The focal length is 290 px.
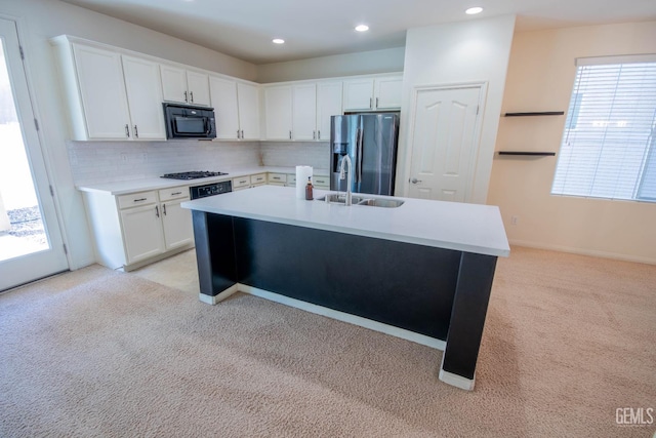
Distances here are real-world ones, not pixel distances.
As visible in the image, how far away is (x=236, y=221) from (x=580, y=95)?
166 inches

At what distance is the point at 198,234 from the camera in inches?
94.1

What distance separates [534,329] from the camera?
2246 millimetres

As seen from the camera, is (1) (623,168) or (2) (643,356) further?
(1) (623,168)

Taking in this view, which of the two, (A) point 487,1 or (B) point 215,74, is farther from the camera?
(B) point 215,74

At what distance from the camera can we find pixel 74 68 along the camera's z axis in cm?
267

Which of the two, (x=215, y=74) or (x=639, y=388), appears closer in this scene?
(x=639, y=388)

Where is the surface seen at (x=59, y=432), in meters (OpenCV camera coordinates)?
(-1.31, 1.04, 1.42)

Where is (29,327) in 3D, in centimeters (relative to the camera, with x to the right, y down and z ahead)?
(-226, 82, 219)

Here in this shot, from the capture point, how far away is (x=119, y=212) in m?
2.86

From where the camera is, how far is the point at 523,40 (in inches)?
138

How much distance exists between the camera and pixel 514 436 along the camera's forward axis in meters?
1.42

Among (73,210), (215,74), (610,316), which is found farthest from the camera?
(215,74)

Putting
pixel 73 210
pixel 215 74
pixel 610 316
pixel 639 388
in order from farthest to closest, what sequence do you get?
pixel 215 74 > pixel 73 210 > pixel 610 316 > pixel 639 388

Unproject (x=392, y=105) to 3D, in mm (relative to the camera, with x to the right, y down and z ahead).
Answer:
(886, -1573, 4004)

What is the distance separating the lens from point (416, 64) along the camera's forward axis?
3453mm

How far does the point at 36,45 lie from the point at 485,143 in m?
4.58

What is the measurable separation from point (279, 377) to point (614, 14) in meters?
4.58

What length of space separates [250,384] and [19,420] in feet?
3.75

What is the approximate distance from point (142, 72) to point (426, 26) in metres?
3.22

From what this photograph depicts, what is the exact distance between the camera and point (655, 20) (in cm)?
305

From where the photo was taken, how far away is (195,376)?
1758 mm

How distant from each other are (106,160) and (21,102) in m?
0.80
